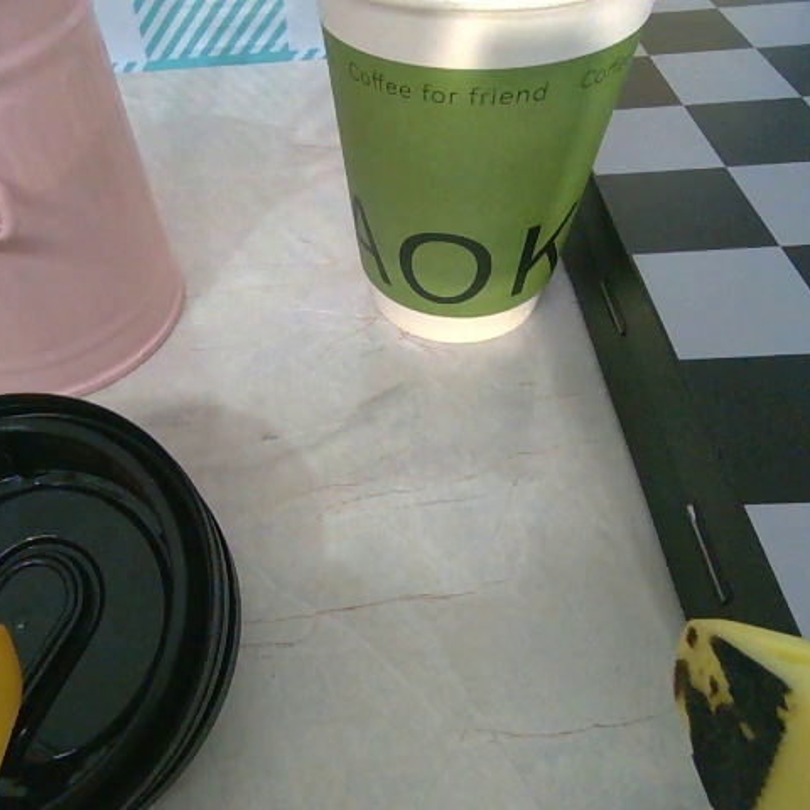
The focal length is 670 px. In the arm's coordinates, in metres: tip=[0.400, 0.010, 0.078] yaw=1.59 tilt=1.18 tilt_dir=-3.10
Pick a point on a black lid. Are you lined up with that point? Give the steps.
Black lid: pixel (32, 513)
Where the gripper would land if lowered vertically: (360, 773)
Gap right in the picture ≈ -0.073 m
Gap up in the picture ≈ 0.047 m
Picture right, in the arm's axes = (cos(yaw), sin(yaw)) = (cos(1.59), sin(1.59)) = (-0.019, 1.000)
Picture up, in the arm's axes = (-sin(yaw), cos(yaw)) = (-1.000, -0.019)
Move = gap right * picture right + gap up * picture up = -0.073 * (-0.019, 1.000) + 0.047 * (-1.000, -0.019) = (-0.046, -0.074) m
New position = tip + move = (0.400, 0.010) + (-0.046, -0.074) = (0.354, -0.064) m
Length of the move = sqrt((-0.046)^2 + (-0.074)^2) = 0.087 m
Lined up (within 0.02 m)? 0.087 >= 0.02, so no
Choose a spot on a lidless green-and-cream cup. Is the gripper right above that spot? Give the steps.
Lidless green-and-cream cup: pixel (475, 105)
Where the gripper would land if lowered vertically: (360, 773)
Gap right in the picture ≈ 0.031 m
Gap up in the picture ≈ 0.115 m
Picture right, in the arm's axes = (cos(yaw), sin(yaw)) = (cos(1.59), sin(1.59)) = (-0.019, 1.000)
Picture up, in the arm's axes = (-sin(yaw), cos(yaw)) = (-1.000, -0.019)
Move = gap right * picture right + gap up * picture up = 0.031 * (-0.019, 1.000) + 0.115 * (-1.000, -0.019) = (-0.116, 0.029) m
New position = tip + move = (0.400, 0.010) + (-0.116, 0.029) = (0.284, 0.039) m
Length of the move = sqrt((-0.116)^2 + 0.029^2) = 0.120 m
Lined up (within 0.02 m)? 0.120 >= 0.02, so no
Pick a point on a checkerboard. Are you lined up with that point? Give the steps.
Checkerboard: pixel (738, 172)
Where the gripper would land if lowered vertically: (360, 773)
Gap right in the picture ≈ 0.122 m
Gap up in the picture ≈ 0.154 m
Picture right, in the arm's axes = (cos(yaw), sin(yaw)) = (cos(1.59), sin(1.59)) = (-0.019, 1.000)
Picture up, in the arm's axes = (-sin(yaw), cos(yaw)) = (-1.000, -0.019)
Move = gap right * picture right + gap up * picture up = 0.122 * (-0.019, 1.000) + 0.154 * (-1.000, -0.019) = (-0.156, 0.119) m
New position = tip + move = (0.400, 0.010) + (-0.156, 0.119) = (0.244, 0.129) m
Length of the move = sqrt((-0.156)^2 + 0.119^2) = 0.196 m
Lined up (within 0.02 m)? 0.196 >= 0.02, so no
